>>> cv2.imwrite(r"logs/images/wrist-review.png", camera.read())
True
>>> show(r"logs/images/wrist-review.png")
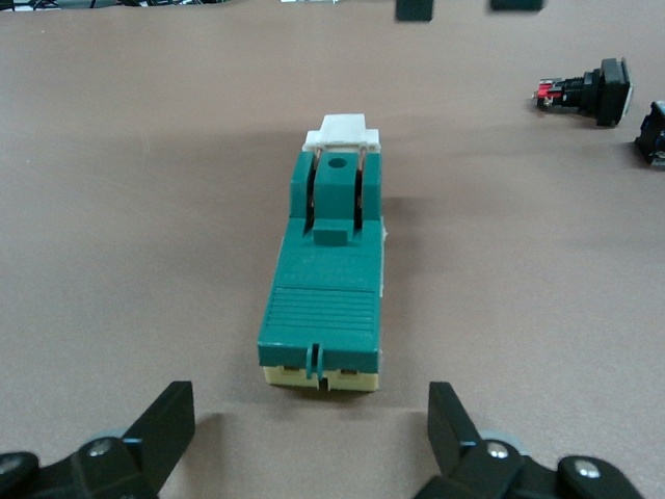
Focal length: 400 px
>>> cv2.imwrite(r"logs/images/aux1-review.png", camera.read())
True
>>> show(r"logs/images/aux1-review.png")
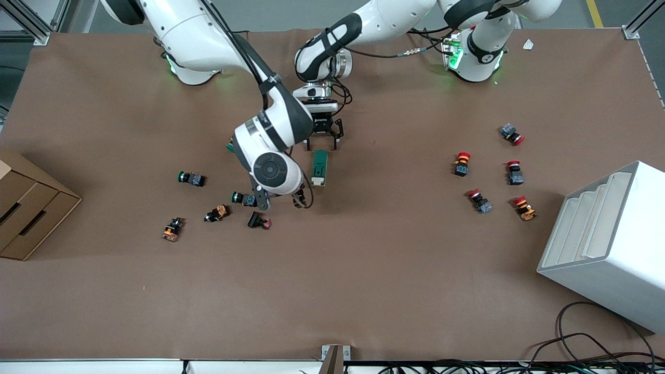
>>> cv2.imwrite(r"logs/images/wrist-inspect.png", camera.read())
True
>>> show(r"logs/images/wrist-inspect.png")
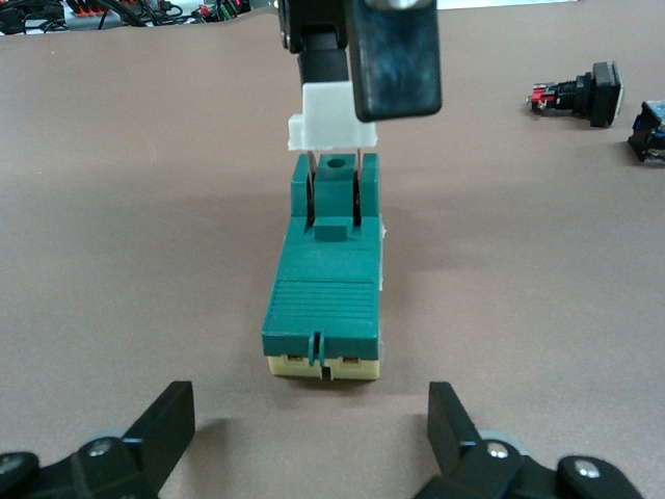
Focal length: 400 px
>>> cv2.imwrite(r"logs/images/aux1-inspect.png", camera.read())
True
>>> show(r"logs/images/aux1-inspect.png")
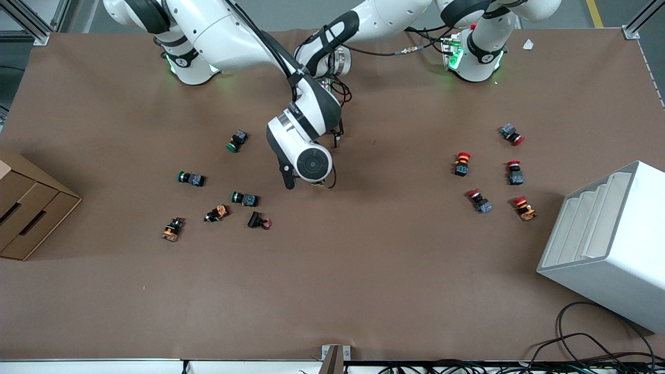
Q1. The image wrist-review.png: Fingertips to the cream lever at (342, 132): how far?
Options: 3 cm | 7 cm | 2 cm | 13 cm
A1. 13 cm

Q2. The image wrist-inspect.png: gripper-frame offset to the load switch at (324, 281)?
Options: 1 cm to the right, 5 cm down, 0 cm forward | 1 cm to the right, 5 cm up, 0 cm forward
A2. 1 cm to the right, 5 cm up, 0 cm forward

